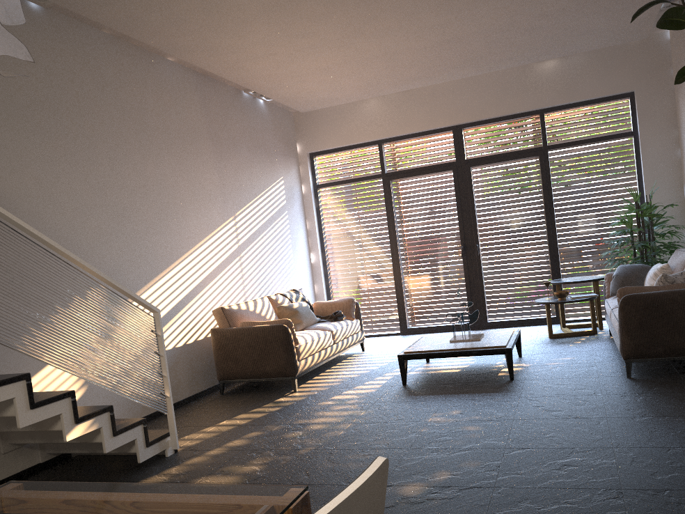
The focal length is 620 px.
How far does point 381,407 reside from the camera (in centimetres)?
503

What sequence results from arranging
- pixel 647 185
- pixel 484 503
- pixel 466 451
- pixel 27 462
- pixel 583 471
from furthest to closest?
1. pixel 647 185
2. pixel 27 462
3. pixel 466 451
4. pixel 583 471
5. pixel 484 503

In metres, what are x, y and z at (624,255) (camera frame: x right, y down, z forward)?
(3.73, -0.02, 8.18)

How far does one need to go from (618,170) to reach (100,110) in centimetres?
635

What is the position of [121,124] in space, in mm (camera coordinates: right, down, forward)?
(-2030, -1215, 5734)

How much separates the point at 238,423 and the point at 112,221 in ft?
6.85

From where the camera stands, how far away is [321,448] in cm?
412

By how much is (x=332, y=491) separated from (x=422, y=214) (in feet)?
20.3

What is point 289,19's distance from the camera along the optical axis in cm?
560

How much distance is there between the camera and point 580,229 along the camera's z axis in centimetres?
836

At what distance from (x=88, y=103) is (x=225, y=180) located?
220 centimetres

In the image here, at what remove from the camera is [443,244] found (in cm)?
900

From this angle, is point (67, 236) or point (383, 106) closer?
point (67, 236)

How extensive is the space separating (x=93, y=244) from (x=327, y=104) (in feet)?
14.9

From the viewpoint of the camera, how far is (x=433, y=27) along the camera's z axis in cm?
626

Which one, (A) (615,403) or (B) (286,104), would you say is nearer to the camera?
(A) (615,403)

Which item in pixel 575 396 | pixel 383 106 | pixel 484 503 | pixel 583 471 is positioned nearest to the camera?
pixel 484 503

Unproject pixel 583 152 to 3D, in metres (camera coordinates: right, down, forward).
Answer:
(3.22, -1.39, 8.31)

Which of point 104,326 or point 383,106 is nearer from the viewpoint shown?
point 104,326

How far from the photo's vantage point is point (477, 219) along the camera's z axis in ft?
28.9

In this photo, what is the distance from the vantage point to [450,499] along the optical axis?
119 inches

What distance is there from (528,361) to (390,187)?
384 centimetres

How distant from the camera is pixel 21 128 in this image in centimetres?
466
